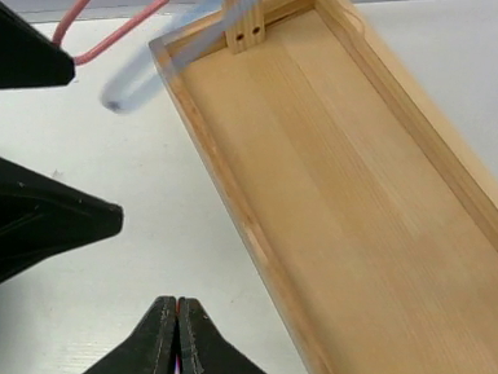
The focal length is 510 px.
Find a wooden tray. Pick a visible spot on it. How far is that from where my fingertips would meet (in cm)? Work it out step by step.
Where the fingertips would meet: at (167, 300), depth: about 14.9 cm
Wooden tray: at (408, 273), depth: about 50.7 cm
Ahead = object depth - fingertip depth = 50.7 - 14.9 = 35.8 cm
Right of the fingertips: about 23.4 cm
Down from the fingertips: about 1.9 cm
Total distance = sqrt(ahead^2 + right^2 + down^2) = sqrt(35.8^2 + 23.4^2 + 1.9^2) = 42.8 cm
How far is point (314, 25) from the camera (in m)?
0.650
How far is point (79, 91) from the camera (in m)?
0.687
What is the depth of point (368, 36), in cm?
57.4
